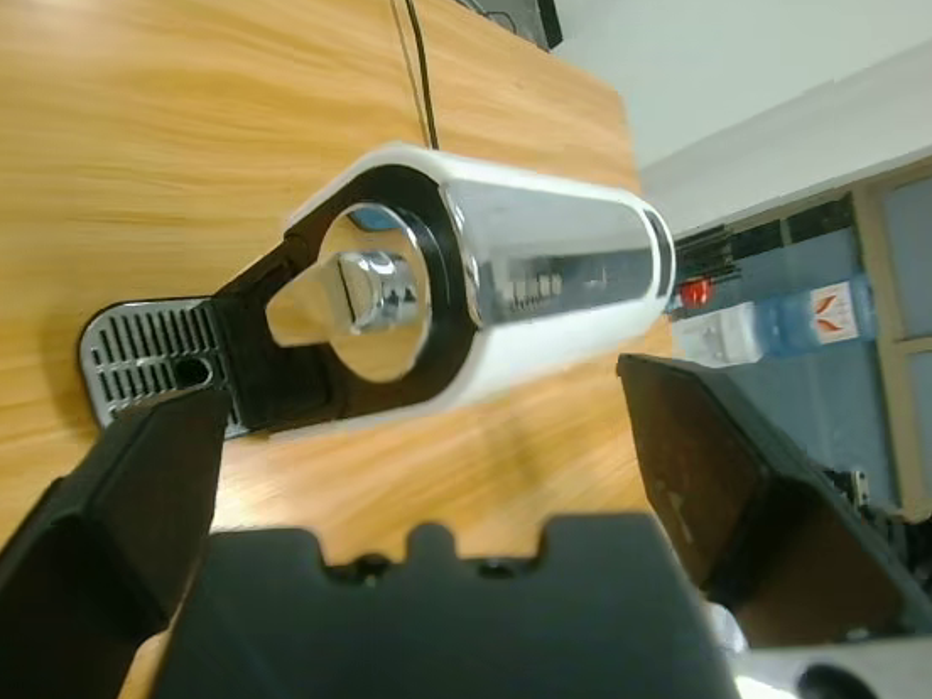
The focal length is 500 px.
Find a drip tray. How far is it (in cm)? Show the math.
Pixel: (149, 352)
Endpoints: (83, 374), (214, 331)
Size in the image = sqrt((214 - 83)**2 + (374 - 331)**2) = 138 px
Actual size ~ 7.1 cm
Depth = focal length * actual size / size in the image = 500 * 7.1 / 138 = 25.7 cm
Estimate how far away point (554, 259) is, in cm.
19.4
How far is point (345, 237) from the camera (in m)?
0.186
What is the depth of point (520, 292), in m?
0.182
